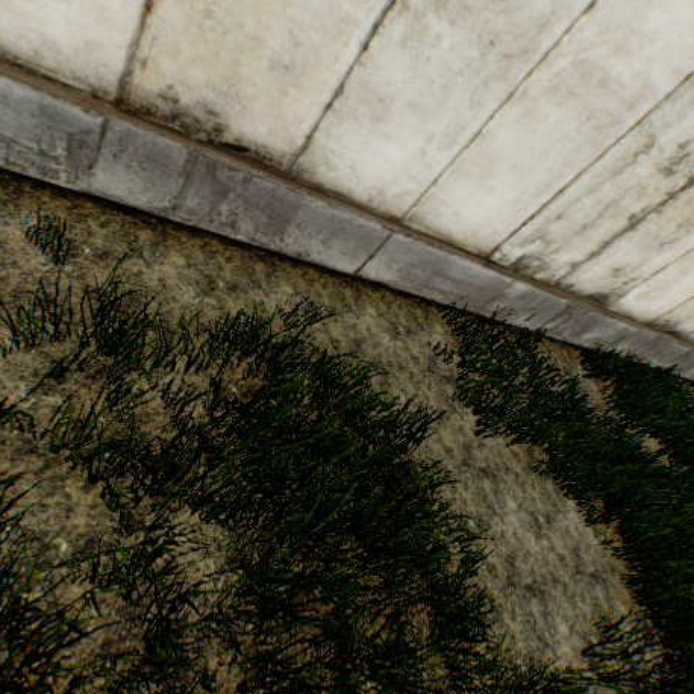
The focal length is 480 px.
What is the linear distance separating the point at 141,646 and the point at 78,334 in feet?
5.66

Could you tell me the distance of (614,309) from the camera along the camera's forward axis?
6.72 metres

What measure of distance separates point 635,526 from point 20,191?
6.25 metres

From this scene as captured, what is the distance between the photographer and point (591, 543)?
488cm

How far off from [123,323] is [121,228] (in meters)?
1.22

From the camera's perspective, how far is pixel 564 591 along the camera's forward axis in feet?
13.9

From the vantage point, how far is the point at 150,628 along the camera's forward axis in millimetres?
2175

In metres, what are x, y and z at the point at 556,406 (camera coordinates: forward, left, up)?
(5.66, -2.38, -0.68)

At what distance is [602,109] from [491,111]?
959mm

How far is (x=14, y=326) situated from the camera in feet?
8.21

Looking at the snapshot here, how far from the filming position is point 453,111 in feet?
11.9

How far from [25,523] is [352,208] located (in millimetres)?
3188

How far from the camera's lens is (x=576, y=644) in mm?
3939

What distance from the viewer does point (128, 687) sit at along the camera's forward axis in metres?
1.94

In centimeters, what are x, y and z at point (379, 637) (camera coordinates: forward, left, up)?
(274, -18, -164)

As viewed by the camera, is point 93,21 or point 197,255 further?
point 197,255

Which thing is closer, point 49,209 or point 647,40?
point 49,209

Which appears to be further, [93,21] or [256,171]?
[256,171]

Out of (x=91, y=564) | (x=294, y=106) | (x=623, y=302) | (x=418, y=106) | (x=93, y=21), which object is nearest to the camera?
(x=91, y=564)

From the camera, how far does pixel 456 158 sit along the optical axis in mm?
3979

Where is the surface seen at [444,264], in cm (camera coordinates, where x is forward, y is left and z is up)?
(500, -98, 84)

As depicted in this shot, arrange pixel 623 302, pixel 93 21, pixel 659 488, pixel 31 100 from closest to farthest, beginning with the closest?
pixel 93 21
pixel 31 100
pixel 659 488
pixel 623 302

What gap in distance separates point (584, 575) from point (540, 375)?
8.38ft
